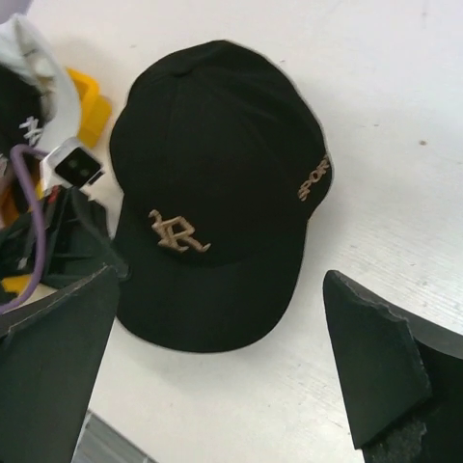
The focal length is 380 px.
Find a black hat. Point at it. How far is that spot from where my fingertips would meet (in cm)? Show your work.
Where the fingertips would meet: pixel (219, 279), depth ≈ 14.9 cm
Black hat: pixel (221, 161), depth ≈ 25.4 cm
Ahead = object depth - fingertip depth = 25.4 - 14.9 = 10.5 cm
Right of the fingertips ≈ -0.3 cm
Down from the fingertips ≈ -6.7 cm
Distance = √(ahead² + right² + down²) = √(10.5² + (-0.3)² + (-6.7)²) = 12.5 cm
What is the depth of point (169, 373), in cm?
48.0
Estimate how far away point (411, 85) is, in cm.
44.1
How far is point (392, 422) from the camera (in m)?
0.086
